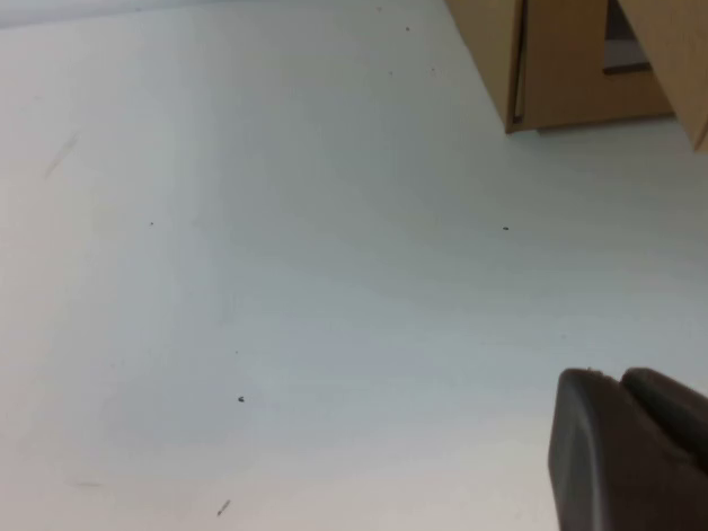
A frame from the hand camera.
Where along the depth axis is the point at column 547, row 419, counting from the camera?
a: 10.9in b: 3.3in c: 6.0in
a: 10.9in

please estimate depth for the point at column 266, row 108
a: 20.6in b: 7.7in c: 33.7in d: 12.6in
a: 20.6in

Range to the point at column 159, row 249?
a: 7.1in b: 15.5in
b: 15.5in

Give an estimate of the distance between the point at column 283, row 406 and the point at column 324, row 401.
0.7in

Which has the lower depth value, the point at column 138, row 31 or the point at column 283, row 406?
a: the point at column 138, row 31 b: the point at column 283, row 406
b: the point at column 283, row 406

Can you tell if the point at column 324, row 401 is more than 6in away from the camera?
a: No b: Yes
b: Yes

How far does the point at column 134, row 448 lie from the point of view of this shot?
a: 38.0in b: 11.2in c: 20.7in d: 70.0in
b: 11.2in

